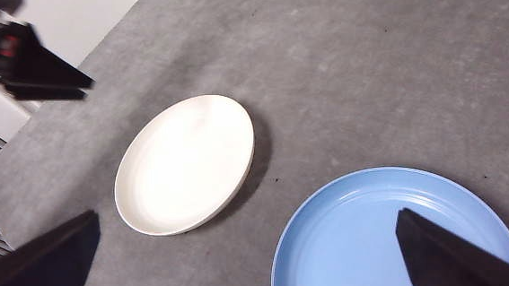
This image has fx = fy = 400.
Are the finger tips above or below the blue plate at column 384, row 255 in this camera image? above
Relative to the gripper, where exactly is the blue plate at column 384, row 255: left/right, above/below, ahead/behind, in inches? 4.7 in right, 6.4 in down, 7.3 in forward
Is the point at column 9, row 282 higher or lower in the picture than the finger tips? lower
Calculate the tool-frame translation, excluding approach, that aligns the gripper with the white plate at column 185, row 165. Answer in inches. 3.2 in left, 6.6 in down
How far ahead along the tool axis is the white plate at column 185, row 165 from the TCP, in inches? 14.5 in
